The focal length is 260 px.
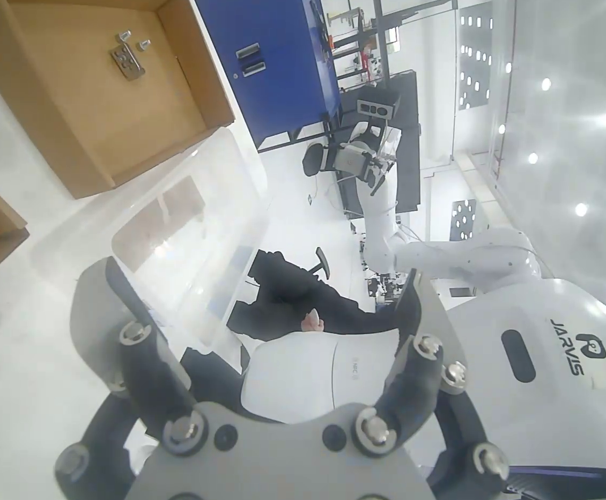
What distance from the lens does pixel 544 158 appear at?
519.0 cm

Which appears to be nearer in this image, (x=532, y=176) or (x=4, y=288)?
(x=4, y=288)

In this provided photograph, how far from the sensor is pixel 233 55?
3.525 ft

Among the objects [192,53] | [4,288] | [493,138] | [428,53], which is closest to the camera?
[4,288]

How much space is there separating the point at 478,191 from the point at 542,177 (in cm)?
126.6

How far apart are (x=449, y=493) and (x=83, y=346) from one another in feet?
0.342

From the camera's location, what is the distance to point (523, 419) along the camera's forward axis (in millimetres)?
287

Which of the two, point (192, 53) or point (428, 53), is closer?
point (192, 53)

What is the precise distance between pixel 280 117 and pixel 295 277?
752 millimetres

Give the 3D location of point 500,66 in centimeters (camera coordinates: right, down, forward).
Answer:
(405.3, -377.0, 527.1)

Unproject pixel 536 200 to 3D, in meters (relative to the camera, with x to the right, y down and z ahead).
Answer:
(5.070, -1.077, 5.657)

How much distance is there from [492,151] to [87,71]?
8.039 meters

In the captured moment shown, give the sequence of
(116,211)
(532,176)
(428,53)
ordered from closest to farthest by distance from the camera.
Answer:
(116,211)
(428,53)
(532,176)

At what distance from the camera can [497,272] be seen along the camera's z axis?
0.492 m

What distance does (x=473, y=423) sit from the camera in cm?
7.4

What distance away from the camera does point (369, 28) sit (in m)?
3.798

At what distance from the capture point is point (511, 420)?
293 millimetres

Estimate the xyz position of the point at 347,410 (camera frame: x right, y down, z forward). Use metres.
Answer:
(0.011, 0.040, 0.063)

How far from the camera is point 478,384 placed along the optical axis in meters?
0.332

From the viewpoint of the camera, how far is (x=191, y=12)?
0.392 m

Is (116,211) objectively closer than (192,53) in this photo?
Yes

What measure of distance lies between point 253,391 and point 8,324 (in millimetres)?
374

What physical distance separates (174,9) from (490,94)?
737.2 centimetres
